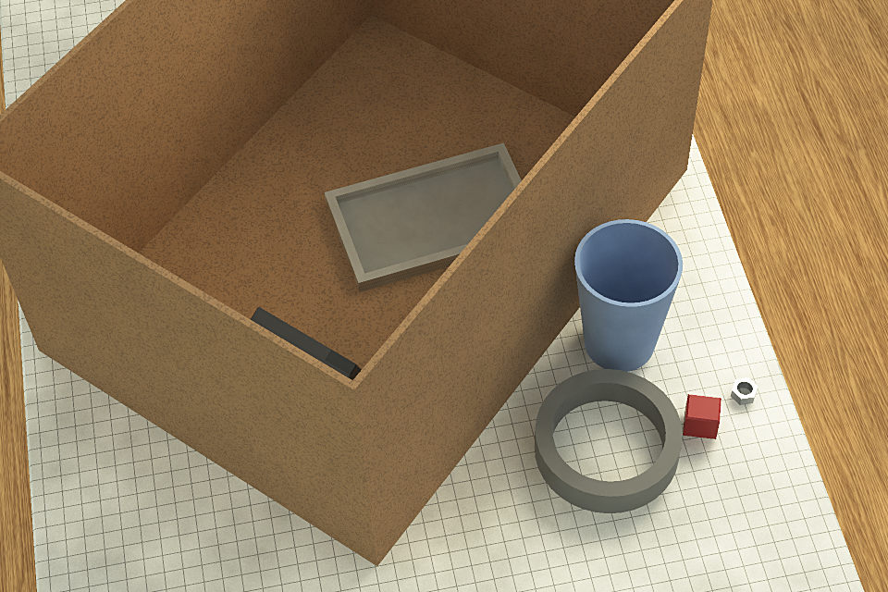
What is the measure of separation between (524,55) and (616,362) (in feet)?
0.884

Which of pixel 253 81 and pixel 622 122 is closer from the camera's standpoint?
pixel 622 122

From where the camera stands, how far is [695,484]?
111.6 cm

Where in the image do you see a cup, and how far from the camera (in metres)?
(625, 277), 1.162 metres

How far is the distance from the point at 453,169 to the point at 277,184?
13.5 centimetres

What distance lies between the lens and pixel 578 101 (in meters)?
1.282

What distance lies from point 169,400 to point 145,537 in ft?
0.303

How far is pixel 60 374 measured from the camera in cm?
117.8

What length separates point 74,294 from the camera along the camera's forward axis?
1063 mm

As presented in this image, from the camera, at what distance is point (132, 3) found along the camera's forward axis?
1.080m

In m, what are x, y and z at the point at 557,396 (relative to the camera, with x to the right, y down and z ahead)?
(0.077, 0.068, 1.130)

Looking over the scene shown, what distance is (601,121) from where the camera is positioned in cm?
104.5

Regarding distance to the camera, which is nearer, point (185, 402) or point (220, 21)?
point (185, 402)

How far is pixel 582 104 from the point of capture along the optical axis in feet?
4.209

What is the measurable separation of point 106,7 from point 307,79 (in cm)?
19.2

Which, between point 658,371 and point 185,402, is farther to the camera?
point 658,371

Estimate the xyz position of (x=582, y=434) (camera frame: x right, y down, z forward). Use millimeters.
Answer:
(95, 95, 1140)

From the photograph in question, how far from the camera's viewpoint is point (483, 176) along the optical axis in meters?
1.263
